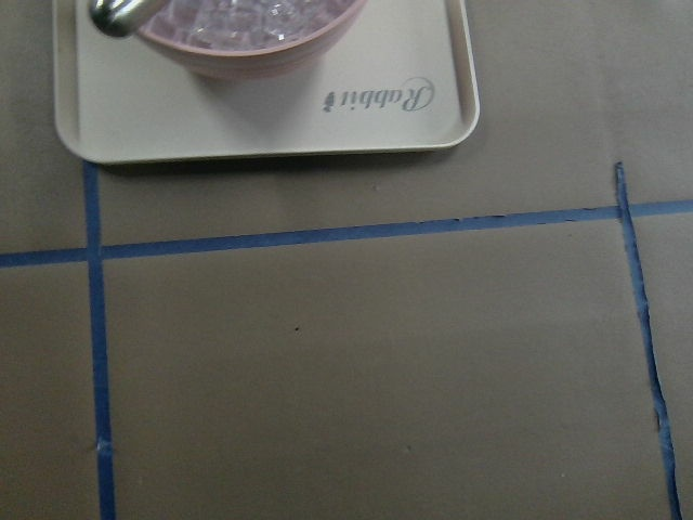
[request] In this picture, how far from the camera is the surface at (x=56, y=176) (inches)?
[reply] 13.7 inches
[request] How far off is the surface at (x=157, y=169) from whoever took this picture (inches)?
[reply] 14.0 inches
[request] How far into the scene is the surface at (x=521, y=254), counting from the camera (inches)?
[reply] 14.8 inches
